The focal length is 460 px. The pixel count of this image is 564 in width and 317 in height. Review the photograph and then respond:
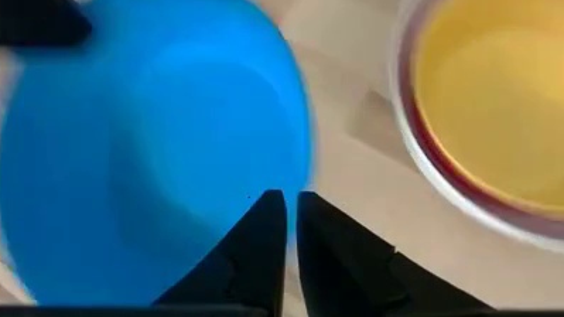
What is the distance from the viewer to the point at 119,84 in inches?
7.01

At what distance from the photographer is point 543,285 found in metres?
0.25

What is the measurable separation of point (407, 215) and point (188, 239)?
0.14 m

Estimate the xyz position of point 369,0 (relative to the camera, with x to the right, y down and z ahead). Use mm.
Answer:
(56, -102, 295)

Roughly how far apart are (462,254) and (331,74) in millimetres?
127

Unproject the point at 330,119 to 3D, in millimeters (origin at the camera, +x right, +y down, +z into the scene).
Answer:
(28, -24, 278)

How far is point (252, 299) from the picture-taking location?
0.197 ft

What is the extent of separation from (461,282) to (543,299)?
4.1 centimetres

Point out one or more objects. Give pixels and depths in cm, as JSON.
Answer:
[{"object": "red bowl", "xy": [454, 173], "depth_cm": 20.5}]

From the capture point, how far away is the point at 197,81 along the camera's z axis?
0.577 ft

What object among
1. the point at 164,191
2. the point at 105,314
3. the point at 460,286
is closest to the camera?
the point at 105,314

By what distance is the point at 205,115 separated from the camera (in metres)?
0.18

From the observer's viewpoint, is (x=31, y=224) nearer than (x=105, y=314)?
No

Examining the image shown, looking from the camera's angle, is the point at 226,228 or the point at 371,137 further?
the point at 371,137

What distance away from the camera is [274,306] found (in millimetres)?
62

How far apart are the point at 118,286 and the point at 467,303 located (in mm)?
127

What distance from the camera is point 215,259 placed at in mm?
72

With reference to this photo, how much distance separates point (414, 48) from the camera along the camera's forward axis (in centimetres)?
22.0
